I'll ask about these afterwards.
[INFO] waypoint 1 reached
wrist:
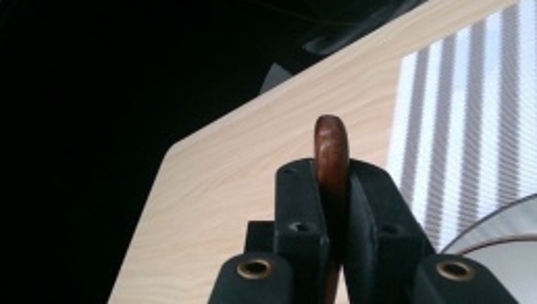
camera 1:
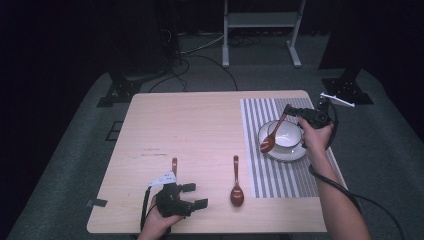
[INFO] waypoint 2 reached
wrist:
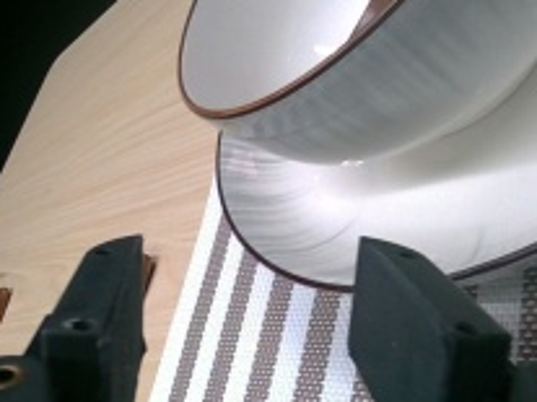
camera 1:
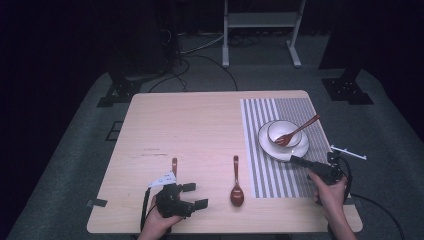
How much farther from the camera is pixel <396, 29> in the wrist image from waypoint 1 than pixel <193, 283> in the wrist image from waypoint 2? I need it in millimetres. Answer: 139 millimetres.
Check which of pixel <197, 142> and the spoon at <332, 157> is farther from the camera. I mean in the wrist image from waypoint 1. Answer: Pixel <197, 142>.
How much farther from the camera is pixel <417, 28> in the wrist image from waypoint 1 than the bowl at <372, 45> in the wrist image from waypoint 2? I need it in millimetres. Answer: 255 millimetres.
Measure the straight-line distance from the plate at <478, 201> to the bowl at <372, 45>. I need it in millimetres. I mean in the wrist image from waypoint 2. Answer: 65 millimetres.
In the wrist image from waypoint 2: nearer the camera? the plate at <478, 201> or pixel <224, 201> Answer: The plate at <478, 201>.
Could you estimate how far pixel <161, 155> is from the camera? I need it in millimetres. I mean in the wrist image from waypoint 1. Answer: 1395 millimetres.
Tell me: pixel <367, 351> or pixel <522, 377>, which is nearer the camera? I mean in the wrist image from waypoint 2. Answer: Pixel <522, 377>.
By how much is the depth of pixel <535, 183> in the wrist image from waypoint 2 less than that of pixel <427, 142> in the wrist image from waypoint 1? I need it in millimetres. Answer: 153 millimetres.
